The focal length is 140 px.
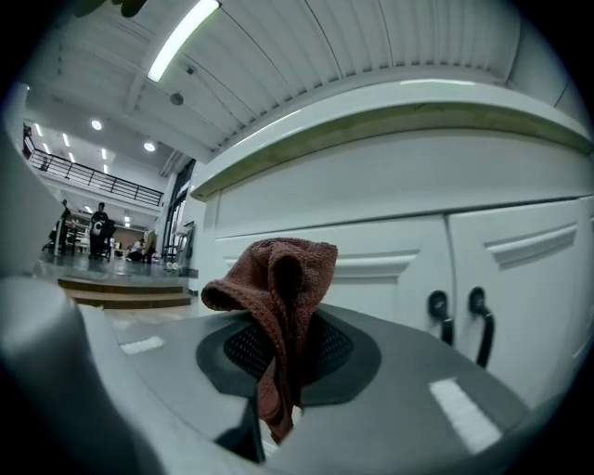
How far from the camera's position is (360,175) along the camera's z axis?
4.92 inches

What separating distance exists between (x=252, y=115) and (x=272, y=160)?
2590 mm

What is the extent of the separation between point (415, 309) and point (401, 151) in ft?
0.476

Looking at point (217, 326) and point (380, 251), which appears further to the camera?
point (380, 251)

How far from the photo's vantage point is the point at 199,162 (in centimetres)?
308.1

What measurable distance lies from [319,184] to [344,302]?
0.121 meters

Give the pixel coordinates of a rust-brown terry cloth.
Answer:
(278, 278)

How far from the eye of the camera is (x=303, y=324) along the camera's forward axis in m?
0.079

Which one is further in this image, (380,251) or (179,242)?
(179,242)

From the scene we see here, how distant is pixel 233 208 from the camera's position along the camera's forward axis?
0.204 meters

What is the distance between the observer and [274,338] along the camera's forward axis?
73 millimetres

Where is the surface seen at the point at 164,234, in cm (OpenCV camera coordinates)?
(-469.8, 5.4, 394.9)

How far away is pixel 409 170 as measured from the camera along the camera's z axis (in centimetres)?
10.3

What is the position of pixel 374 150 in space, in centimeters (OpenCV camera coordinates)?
(8.1, -8.4, 12.1)

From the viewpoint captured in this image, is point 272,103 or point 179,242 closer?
point 272,103

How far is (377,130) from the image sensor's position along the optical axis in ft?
0.376

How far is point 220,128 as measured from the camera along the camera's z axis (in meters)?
2.028

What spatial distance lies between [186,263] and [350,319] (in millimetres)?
3238
